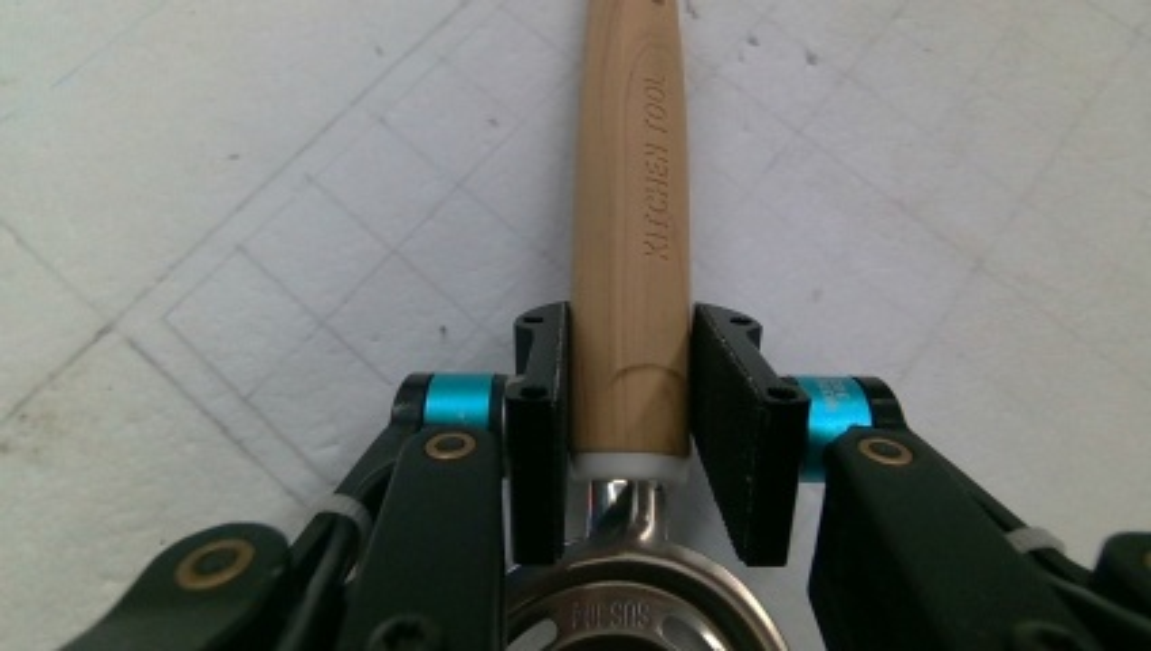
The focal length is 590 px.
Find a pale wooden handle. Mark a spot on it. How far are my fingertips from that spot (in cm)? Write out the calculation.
Where the fingertips would meet: at (626, 364), depth ≈ 11.4 cm
Pale wooden handle: at (633, 264), depth ≈ 9.0 cm
Ahead = object depth - fingertip depth = 9.0 - 11.4 = -2.4 cm
Right of the fingertips ≈ -0.1 cm
Down from the fingertips ≈ -1.7 cm
Distance = √(ahead² + right² + down²) = √((-2.4)² + (-0.1)² + (-1.7)²) = 2.9 cm
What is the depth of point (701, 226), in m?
0.124
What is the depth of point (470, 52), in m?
0.132
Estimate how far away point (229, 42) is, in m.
0.129
